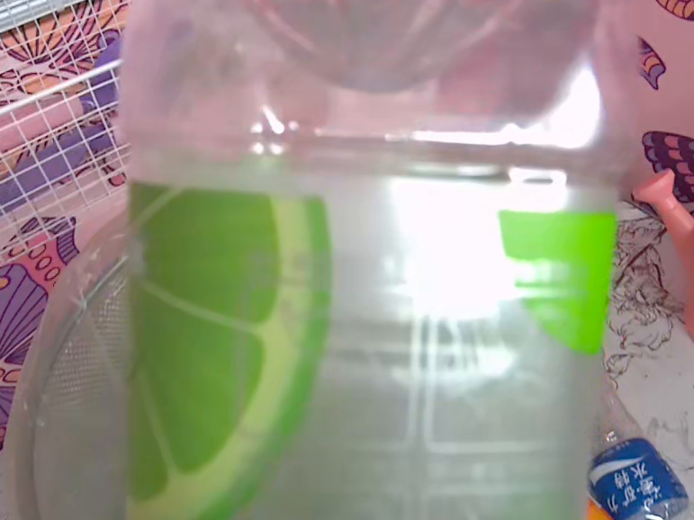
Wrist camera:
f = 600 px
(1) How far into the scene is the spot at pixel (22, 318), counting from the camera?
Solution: About 57.7 centimeters.
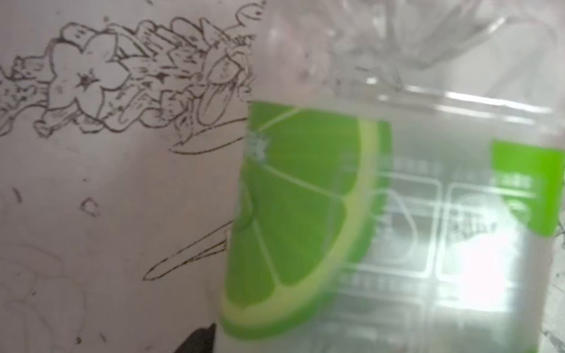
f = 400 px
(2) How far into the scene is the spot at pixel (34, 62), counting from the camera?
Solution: About 11.0 centimeters.
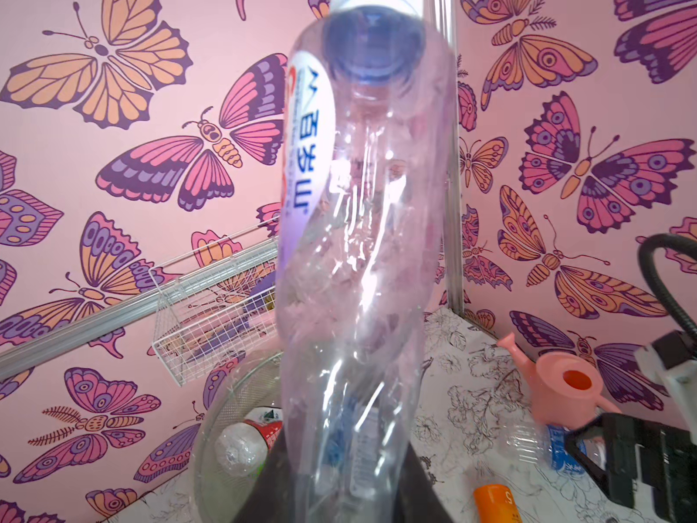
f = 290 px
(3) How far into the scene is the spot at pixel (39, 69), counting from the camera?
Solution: About 38.2 centimeters.
